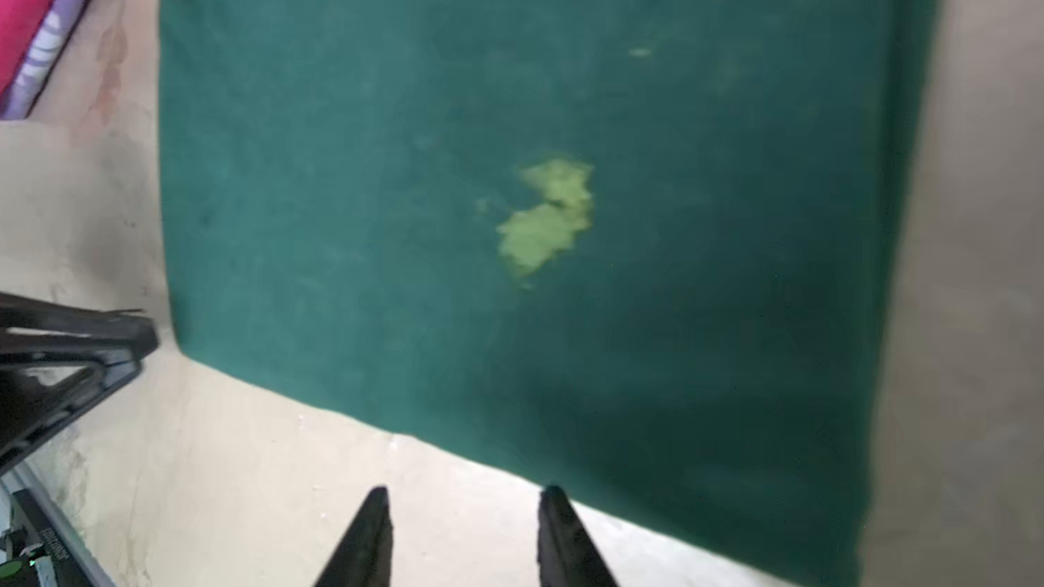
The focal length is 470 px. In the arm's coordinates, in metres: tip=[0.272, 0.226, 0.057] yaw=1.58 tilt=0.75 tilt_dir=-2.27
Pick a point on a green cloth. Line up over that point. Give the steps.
Green cloth: at (442, 13)
Where the gripper would land: (544, 451)
Gap right in the image ≈ -0.024 m
Gap up in the image ≈ 0.111 m
Image right, in the arm's axes = (cos(yaw), sin(yaw)) = (cos(1.58), sin(1.58)) = (-0.009, 1.000)
Image up, in the arm's axes = (-sin(yaw), cos(yaw)) = (-1.000, -0.009)
Move = gap right · image right + gap up · image up = -0.024 · (-0.009, 1.000) + 0.111 · (-1.000, -0.009) = (-0.111, -0.025) m
Target = tip + move = (0.272, 0.226) + (-0.111, -0.025) = (0.161, 0.201) m
Length of the move = √((-0.111)² + (-0.025)²) = 0.114 m
Lined up already (within 0.02 m)? 0.114 ≥ 0.02, so no
